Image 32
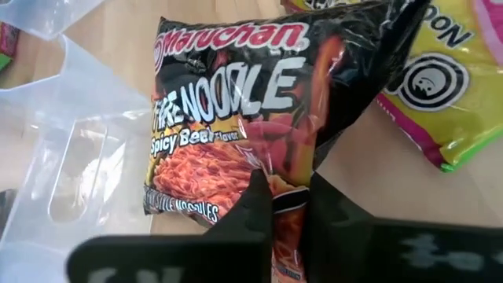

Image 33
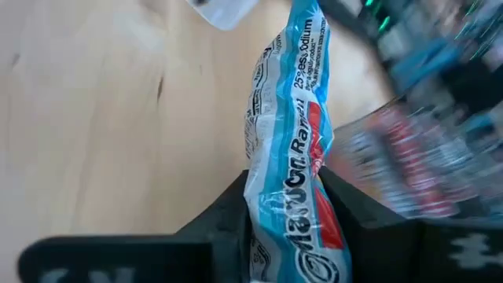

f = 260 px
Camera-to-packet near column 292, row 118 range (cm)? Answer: 8.6
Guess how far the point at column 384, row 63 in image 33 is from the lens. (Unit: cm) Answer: 56.6
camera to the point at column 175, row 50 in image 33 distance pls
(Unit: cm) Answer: 22.7
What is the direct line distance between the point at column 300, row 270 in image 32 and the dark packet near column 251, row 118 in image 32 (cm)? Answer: 5.5
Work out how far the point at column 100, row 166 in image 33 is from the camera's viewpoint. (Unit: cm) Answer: 15.4
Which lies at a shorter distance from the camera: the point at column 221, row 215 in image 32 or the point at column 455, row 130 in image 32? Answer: point at column 455, row 130 in image 32
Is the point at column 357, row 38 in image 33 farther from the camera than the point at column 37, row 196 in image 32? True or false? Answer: True.
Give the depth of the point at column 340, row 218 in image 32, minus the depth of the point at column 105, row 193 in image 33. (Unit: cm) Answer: -8.6
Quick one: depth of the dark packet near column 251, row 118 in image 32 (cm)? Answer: 9.7
